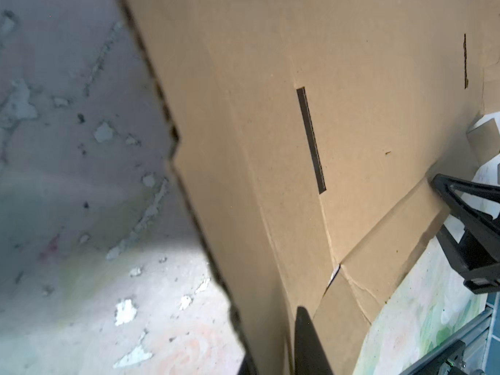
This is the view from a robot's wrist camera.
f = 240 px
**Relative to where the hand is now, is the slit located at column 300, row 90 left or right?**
right

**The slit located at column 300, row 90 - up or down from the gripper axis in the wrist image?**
up

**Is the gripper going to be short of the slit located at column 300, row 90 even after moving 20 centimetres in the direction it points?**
no

